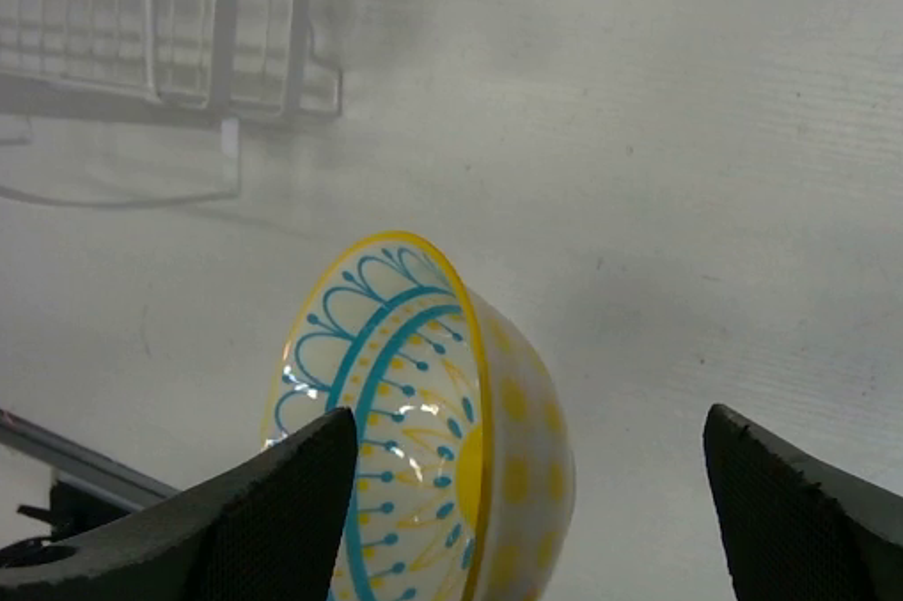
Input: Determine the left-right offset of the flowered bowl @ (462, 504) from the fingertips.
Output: 20 mm left.
